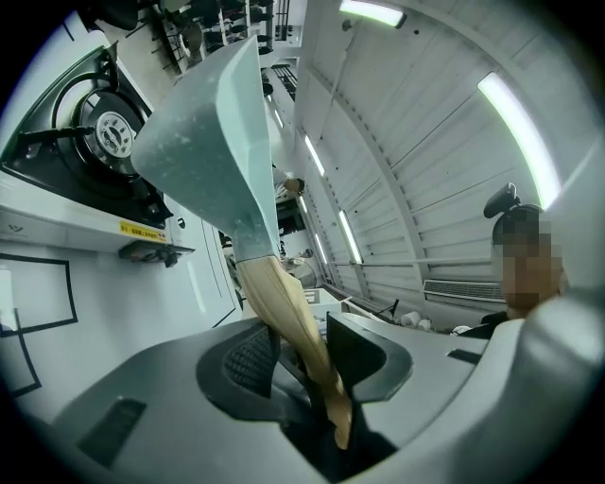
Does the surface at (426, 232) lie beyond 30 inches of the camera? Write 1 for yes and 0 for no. 1
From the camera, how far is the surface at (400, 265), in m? It's 2.28 meters away.
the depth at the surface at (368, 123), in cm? Its depth is about 179 centimeters.
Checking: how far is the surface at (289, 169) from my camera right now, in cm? Estimated at 415 centimeters.
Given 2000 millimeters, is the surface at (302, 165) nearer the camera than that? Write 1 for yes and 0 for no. 0
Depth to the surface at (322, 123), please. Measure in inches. I'd estimate 109 inches.
